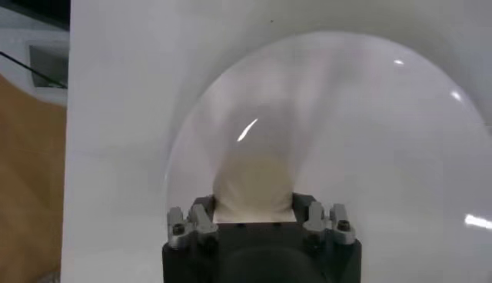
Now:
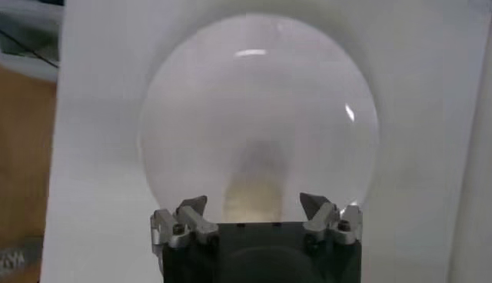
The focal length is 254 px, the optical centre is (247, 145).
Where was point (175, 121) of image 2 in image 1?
[210, 181]
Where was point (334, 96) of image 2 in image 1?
[424, 132]
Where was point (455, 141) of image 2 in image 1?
out of view
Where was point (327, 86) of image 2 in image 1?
[415, 119]
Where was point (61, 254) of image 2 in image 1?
out of view
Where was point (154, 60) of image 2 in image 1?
[180, 101]
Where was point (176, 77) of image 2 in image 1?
[208, 124]
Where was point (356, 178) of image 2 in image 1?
[463, 245]
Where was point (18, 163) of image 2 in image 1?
[57, 189]
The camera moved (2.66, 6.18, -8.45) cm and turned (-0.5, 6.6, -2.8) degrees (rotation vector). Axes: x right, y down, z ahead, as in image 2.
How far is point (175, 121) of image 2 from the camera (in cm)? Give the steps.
In image 1: (210, 181)
Lens distortion: small
With the camera's turn undone = (210, 181) rotated by (0.5, -6.6, 2.8) degrees = (178, 177)
Shift in y = 177 - 121 = 56 px
Pixels from centre = 177 - 145 = 32 px
Depth = (focal length × move down - pixels from centre × move ahead) / shift = (254 × 6.18 - 32 × (-8.45)) / 56 = (1569.72 - (-270.4)) / 56 = 1840.12 / 56 = 32.9 cm
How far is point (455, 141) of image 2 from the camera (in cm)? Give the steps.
In image 1: out of view, so can't triangulate
Depth by eye ≈ 38.7 cm
